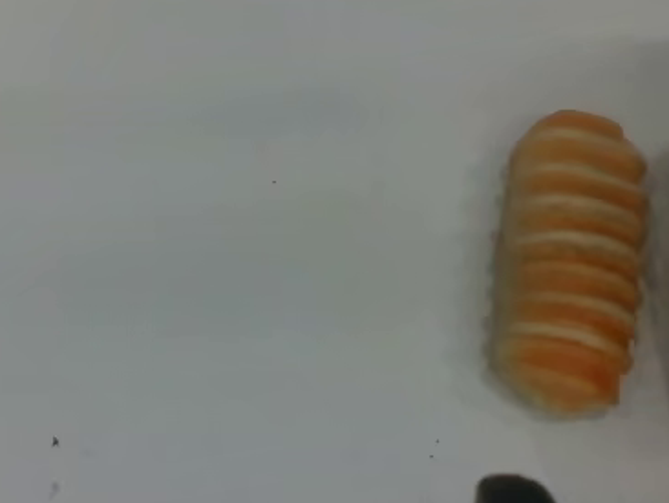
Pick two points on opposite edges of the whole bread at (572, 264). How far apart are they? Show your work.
Physical size ~ 6.6 cm
Endpoints: (493, 258), (643, 270)
Apparent size = sqrt((643 - 493)**2 + (270 - 258)**2) = 150 px
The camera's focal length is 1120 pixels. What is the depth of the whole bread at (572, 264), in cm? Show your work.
Depth = focal length * physical size / apparent size = 1120 * 6.6 / 150 = 49.3 cm
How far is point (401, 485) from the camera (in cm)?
49.2
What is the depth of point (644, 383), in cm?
51.5
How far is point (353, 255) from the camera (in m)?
0.537
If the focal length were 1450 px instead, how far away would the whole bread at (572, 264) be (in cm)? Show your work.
Depth = focal length * physical size / apparent size = 1450 * 6.6 / 150 = 63.8 cm
